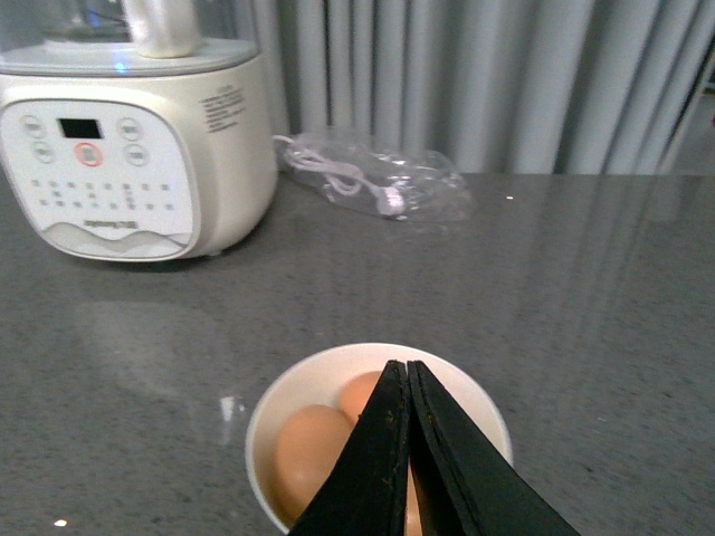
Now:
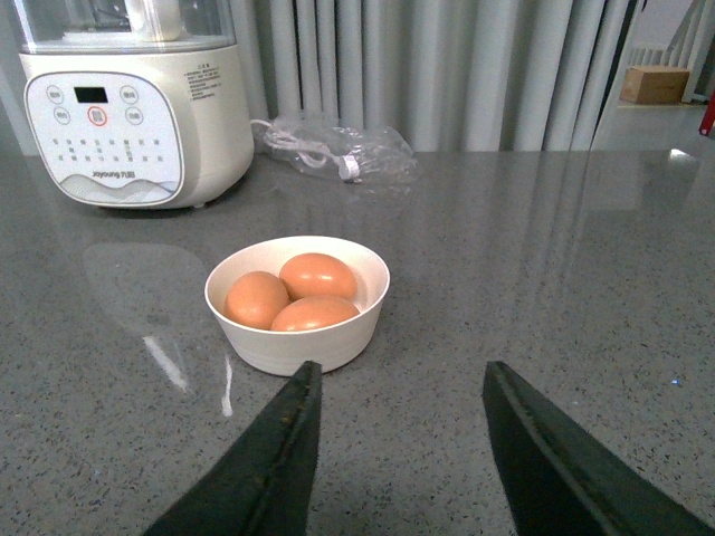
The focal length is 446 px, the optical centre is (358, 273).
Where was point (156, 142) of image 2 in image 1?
[165, 187]
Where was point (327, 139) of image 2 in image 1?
[362, 161]
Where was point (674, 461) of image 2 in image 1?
out of view
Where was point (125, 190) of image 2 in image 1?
[125, 242]
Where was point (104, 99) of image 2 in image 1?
[97, 134]
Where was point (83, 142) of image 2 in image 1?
[70, 185]
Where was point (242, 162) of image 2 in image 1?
[266, 200]
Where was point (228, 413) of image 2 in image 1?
out of view
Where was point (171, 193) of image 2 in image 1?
[182, 247]
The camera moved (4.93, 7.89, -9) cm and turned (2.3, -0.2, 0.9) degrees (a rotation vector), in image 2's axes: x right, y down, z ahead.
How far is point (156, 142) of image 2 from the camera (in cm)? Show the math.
Match in image 1: (165, 187)
Lens distortion: small
With the camera's turn undone = (165, 187) rotated by (-2.3, 0.2, -0.9) degrees = (167, 209)
Parallax in y = 209 - 142 = 67 px
Pixels from centre = 209 - 273 = -64 px
Depth = (focal length * move down - pixels from centre * move ahead) / parallax = (446 * 7.89 - (-64) * (-9)) / 67 = (3518.94 - 576) / 67 = 2942.94 / 67 = 43.9 cm
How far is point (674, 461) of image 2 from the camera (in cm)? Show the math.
Match in image 1: out of view, so can't triangulate
Depth ≈ 22.6 cm
